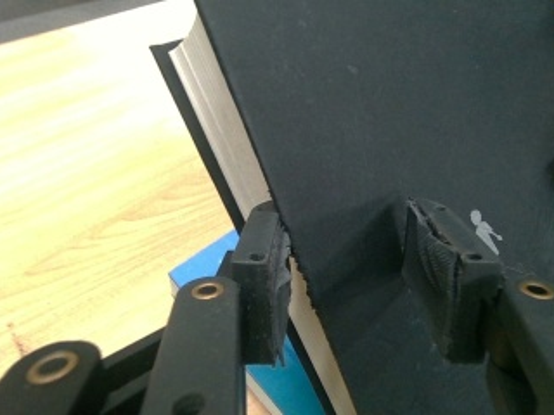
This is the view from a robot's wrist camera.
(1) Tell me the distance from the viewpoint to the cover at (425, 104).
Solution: 0.104 m
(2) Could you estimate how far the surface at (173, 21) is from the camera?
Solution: 0.413 m
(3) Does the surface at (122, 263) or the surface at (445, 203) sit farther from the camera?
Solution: the surface at (122, 263)
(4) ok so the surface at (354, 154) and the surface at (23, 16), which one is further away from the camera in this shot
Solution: the surface at (23, 16)
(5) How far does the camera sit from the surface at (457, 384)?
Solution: 0.106 m
